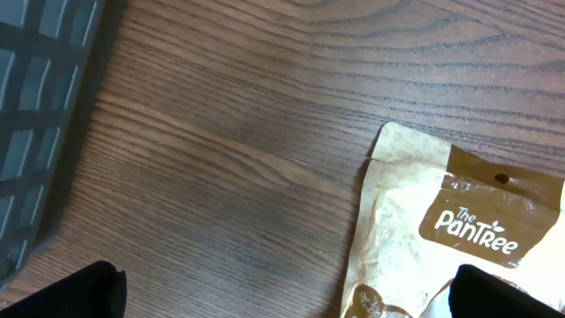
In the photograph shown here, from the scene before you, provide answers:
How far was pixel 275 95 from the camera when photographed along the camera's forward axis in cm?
22.7

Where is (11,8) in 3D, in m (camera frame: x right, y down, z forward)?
(-0.109, -0.060, 0.132)

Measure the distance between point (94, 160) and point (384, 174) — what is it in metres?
0.21

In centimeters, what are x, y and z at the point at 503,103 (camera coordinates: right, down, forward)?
(14.3, -3.6, 21.5)

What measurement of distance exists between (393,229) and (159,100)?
7.10 inches

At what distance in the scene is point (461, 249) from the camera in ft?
0.69

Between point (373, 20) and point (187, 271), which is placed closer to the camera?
point (373, 20)

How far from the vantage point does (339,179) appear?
0.23 m

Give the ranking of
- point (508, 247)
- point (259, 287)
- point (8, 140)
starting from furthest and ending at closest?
point (259, 287) > point (508, 247) > point (8, 140)

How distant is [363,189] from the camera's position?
22.6 cm

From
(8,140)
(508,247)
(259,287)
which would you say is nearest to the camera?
(8,140)

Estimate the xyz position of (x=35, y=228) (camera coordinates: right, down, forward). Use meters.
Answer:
(-0.156, 0.044, 0.206)

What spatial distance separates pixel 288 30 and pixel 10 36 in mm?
149

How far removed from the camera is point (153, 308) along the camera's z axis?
0.828 feet

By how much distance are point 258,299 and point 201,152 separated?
0.379ft

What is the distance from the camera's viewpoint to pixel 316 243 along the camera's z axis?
23.5 centimetres

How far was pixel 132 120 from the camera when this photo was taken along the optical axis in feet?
0.78

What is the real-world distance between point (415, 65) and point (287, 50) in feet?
0.28

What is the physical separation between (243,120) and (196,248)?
10.1 cm

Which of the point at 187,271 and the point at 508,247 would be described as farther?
the point at 187,271

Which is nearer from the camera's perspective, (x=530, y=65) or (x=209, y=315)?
(x=530, y=65)

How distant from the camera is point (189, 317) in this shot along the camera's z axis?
250mm

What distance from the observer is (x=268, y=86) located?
22.7 centimetres
